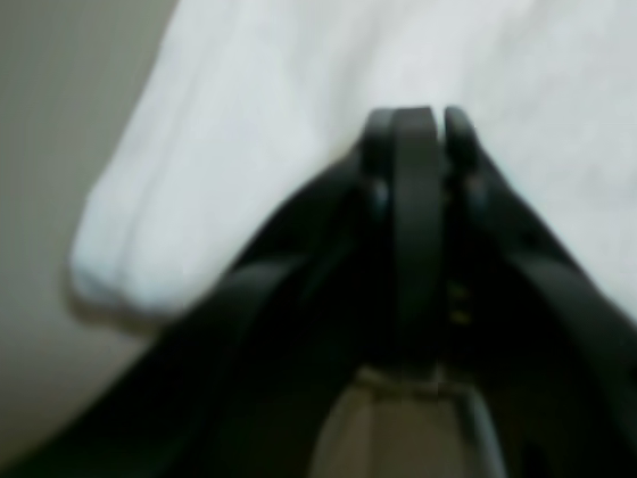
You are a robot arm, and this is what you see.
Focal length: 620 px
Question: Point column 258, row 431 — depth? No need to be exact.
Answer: About 7 centimetres.

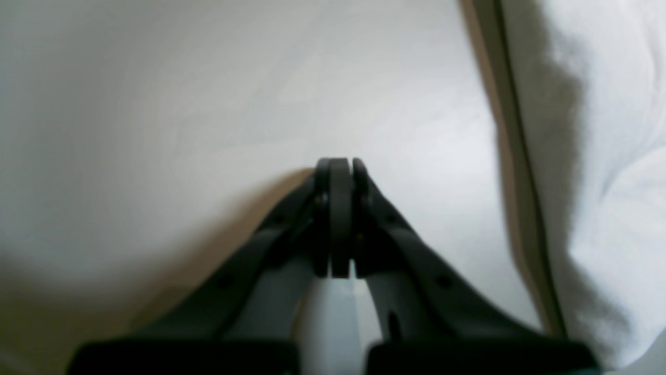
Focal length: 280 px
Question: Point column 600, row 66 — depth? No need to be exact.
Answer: About 13 centimetres.

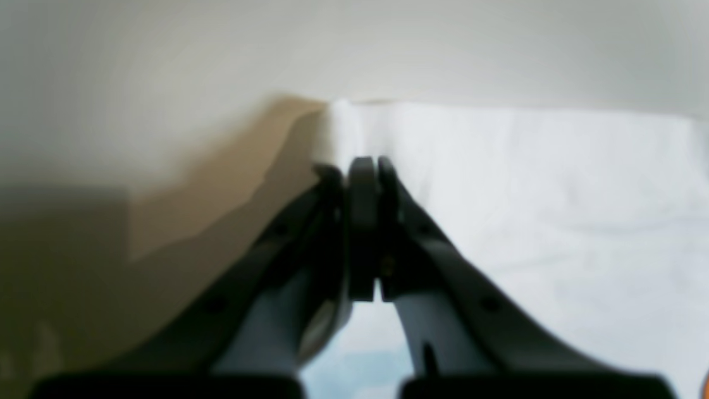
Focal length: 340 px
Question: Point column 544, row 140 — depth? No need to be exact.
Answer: About 15 centimetres.

